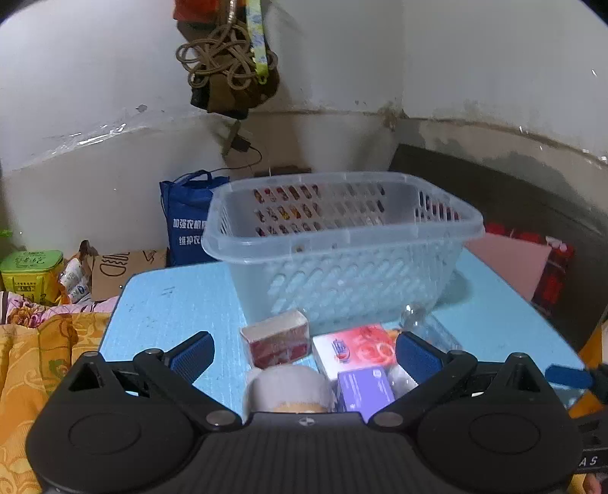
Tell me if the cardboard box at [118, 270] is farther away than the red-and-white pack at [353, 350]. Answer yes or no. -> Yes.
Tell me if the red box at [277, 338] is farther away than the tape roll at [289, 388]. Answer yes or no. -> Yes.
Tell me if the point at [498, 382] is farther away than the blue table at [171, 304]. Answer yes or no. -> No.
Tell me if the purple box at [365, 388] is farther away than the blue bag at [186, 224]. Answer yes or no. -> No.
